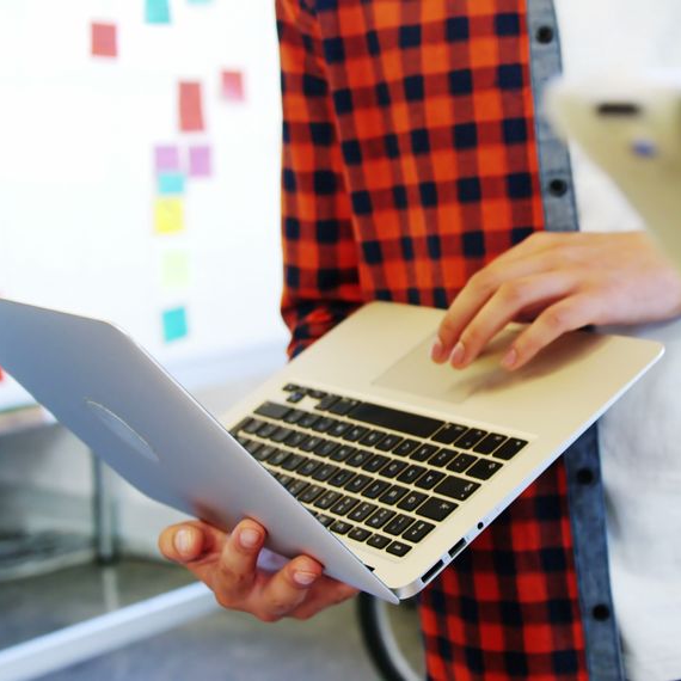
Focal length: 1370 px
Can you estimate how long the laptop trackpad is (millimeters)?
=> About 111 millimetres
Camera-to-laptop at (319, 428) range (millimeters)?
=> About 690 millimetres
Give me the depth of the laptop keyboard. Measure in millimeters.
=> About 658 millimetres
